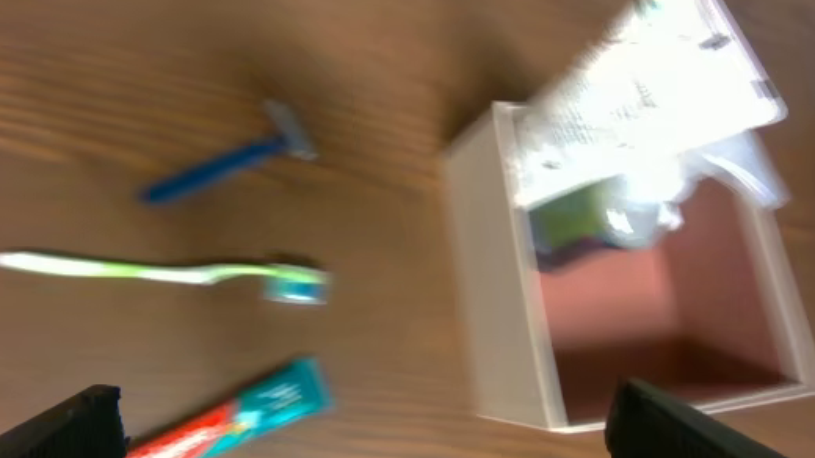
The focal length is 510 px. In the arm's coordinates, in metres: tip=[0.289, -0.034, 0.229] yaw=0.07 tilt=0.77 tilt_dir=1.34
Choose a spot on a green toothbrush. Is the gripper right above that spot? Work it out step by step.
Green toothbrush: pixel (297, 283)
Spot straight below the gripper: (244, 382)
Gap right in the picture: about 0.029 m
Gap up in the picture: about 0.062 m
Picture right, in the arm's axes = (cos(yaw), sin(yaw)) = (cos(0.07), sin(0.07)) = (0.998, 0.070)
Picture up, in the arm's axes = (-sin(yaw), cos(yaw)) = (-0.070, 0.998)
Move = gap right * picture right + gap up * picture up = 0.029 * (0.998, 0.070) + 0.062 * (-0.070, 0.998) = (0.025, 0.064) m
Goal = tip + move = (0.289, -0.034) + (0.025, 0.064) = (0.314, 0.030) m
Length of the move = sqrt(0.025^2 + 0.064^2) = 0.069 m
Lined up (within 0.02 m)? 0.069 >= 0.02, so no
